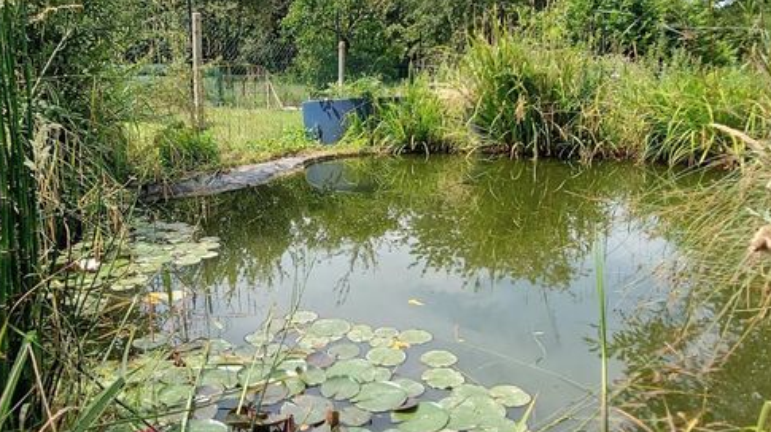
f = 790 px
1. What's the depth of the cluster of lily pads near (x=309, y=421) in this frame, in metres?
It's roughly 2.50 meters from the lens.
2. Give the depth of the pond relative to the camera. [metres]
3.09 meters from the camera.
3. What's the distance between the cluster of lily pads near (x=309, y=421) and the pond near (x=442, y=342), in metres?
About 0.78 meters apart.
